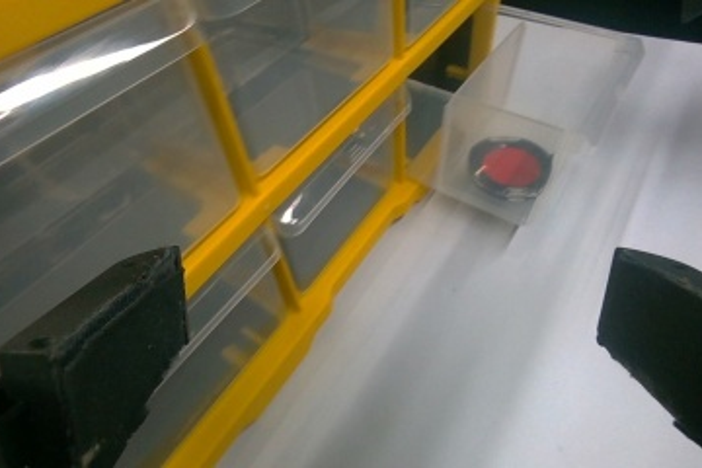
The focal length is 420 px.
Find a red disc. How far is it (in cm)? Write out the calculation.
Position in the image: (511, 168)
Edges: (483, 161), (539, 172)
Size in pixels = √((539 − 483)² + (172 − 161)²) = 57 px
True size ≈ 3.2 cm
Depth = focal length × true size / size in pixels = 420 × 3.2 / 57 = 23.6 cm
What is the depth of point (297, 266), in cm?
23.7
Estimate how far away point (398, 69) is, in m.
0.23
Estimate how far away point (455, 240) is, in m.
0.30
